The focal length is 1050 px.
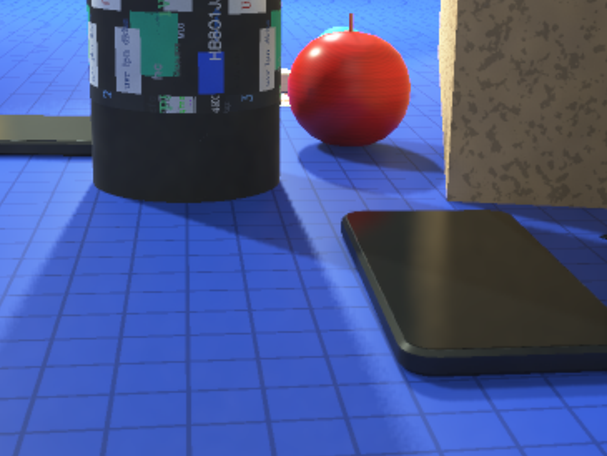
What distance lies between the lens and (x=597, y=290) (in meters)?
0.362

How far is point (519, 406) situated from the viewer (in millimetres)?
273

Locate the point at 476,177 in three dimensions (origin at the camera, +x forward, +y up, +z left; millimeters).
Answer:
(472, 23, -79)

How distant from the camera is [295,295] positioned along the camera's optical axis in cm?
35.3

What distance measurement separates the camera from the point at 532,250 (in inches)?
14.88

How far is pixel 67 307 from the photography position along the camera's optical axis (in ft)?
1.115

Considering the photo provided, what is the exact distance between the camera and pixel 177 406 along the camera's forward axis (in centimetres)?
27.2

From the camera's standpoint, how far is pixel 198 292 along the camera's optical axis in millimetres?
355

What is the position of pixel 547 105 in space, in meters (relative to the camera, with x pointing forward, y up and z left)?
(0.460, 0.054, -0.109)

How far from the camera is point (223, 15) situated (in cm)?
44.7

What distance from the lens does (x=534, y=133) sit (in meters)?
0.464

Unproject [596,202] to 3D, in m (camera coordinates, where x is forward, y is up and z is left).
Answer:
(0.469, 0.012, -0.133)
